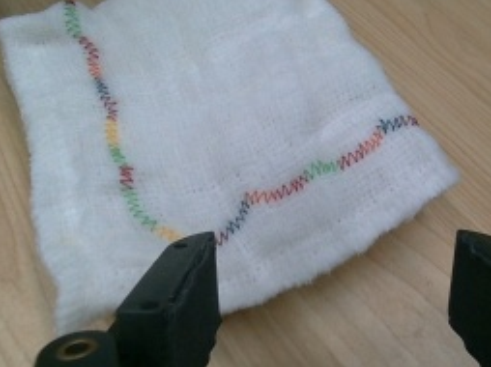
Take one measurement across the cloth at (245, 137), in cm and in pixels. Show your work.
Physical size ≈ 12.9 cm
Edge pixels: (32, 179), (406, 106)
Size in pixels = √((406 - 32)² + (179 - 106)²) = 381 px
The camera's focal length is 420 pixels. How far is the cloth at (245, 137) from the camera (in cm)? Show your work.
Depth = focal length · physical size / size in pixels = 420 · 12.9 / 381 = 14.2 cm
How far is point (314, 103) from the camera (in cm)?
14.7
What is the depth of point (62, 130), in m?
0.142
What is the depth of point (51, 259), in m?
0.122
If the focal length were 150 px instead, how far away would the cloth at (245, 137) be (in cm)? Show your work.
Depth = focal length · physical size / size in pixels = 150 · 12.9 / 381 = 5.1 cm
